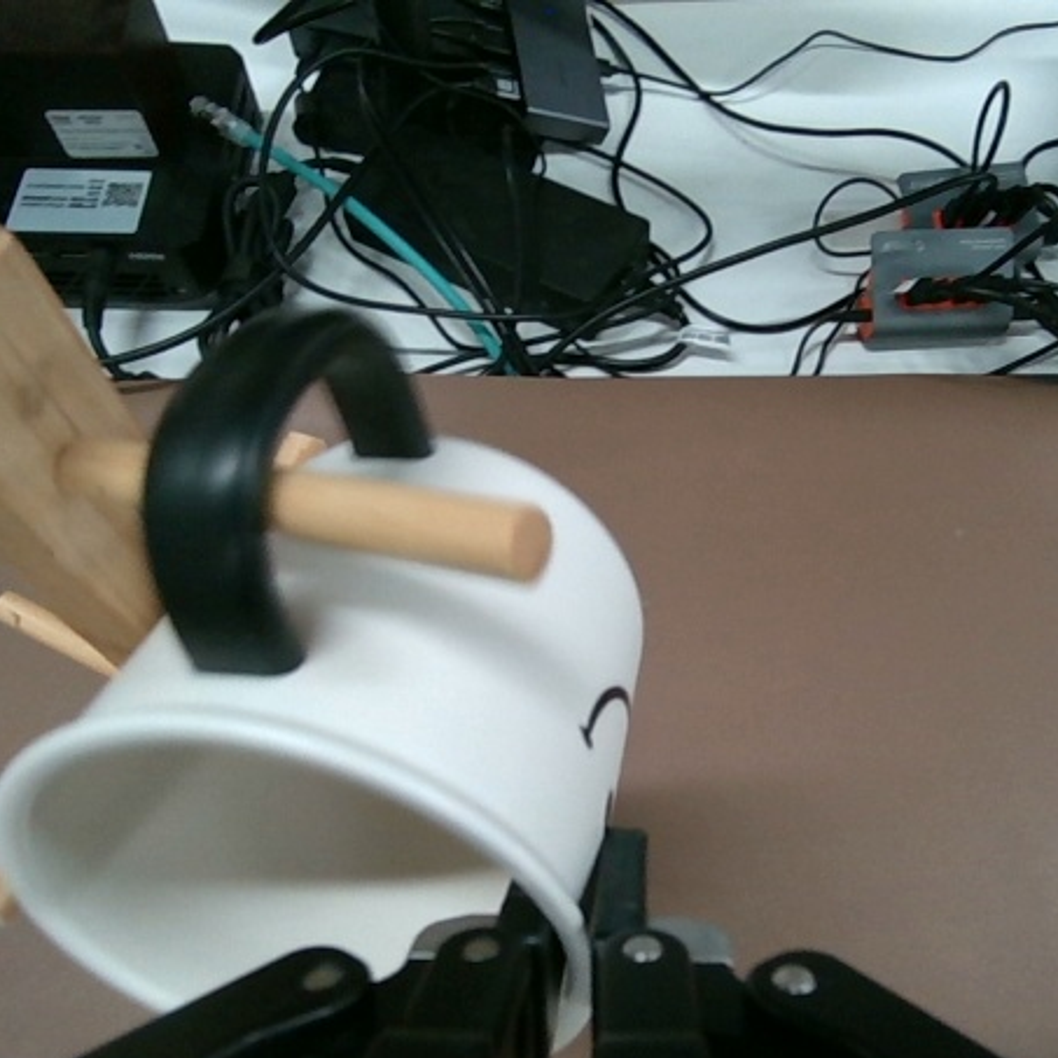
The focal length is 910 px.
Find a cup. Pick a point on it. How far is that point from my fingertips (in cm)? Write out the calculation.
Where the fingertips would meet: at (583, 912), depth ≈ 16.4 cm
Cup: at (225, 818), depth ≈ 17.0 cm
Forward = object depth - fingertip depth = 17.0 - 16.4 = 0.6 cm
Right of the fingertips ≈ -6.8 cm
Down from the fingertips ≈ -1.5 cm
Distance = sqrt(forward^2 + right^2 + down^2) = sqrt(0.6^2 + (-6.8)^2 + (-1.5)^2) = 7.0 cm
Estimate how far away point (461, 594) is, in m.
0.139
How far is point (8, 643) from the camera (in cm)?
43.9
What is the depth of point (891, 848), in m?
0.425
